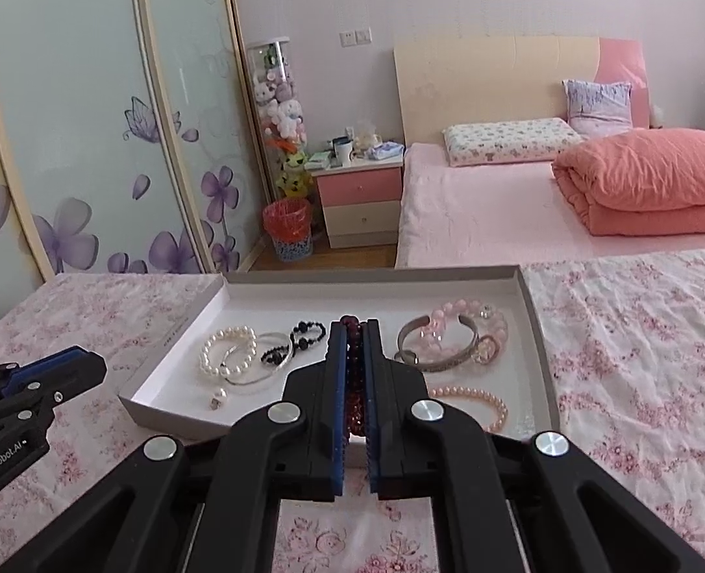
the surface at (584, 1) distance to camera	1.52 metres.
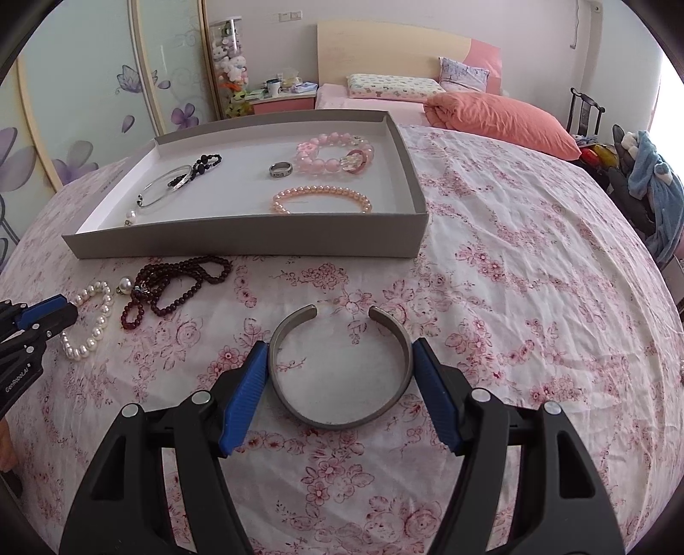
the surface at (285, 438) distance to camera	0.10 metres.
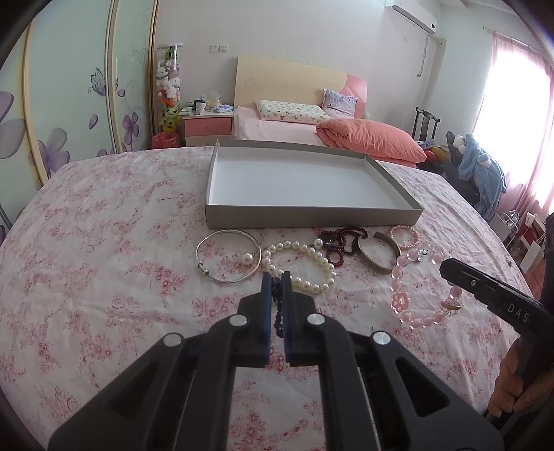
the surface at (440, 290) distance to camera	0.21 metres.
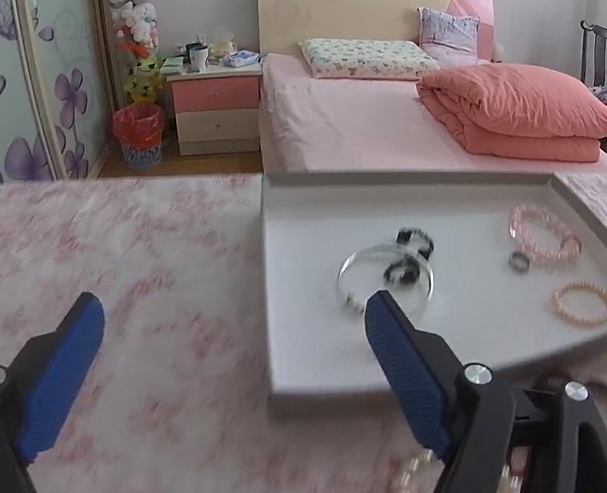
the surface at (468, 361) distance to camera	0.23 metres.
